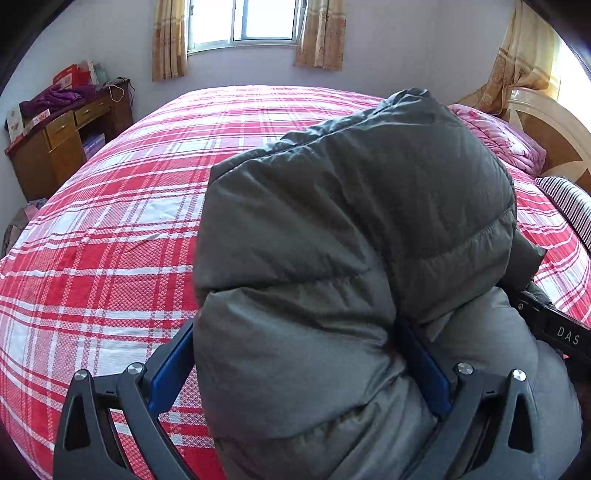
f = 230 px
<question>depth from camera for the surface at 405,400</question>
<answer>about 6.6 cm</answer>
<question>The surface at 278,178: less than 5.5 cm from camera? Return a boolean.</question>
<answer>false</answer>
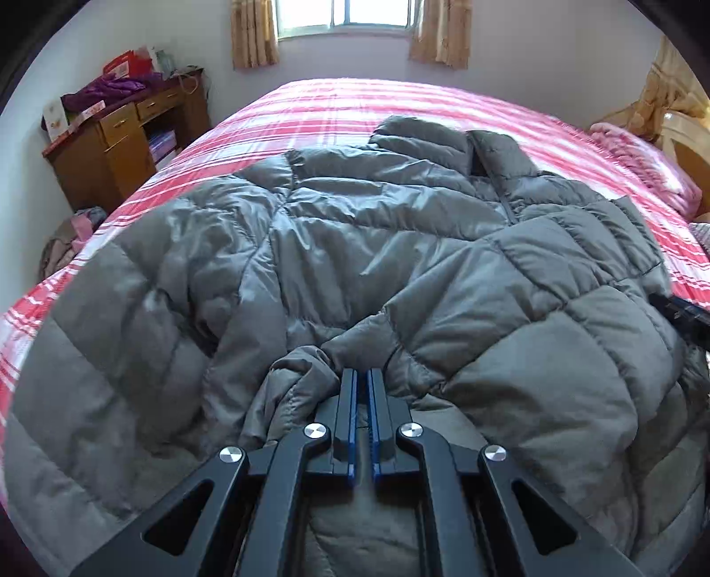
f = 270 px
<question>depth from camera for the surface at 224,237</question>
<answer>about 12.2 cm</answer>
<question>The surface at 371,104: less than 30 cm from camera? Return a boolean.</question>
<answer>false</answer>
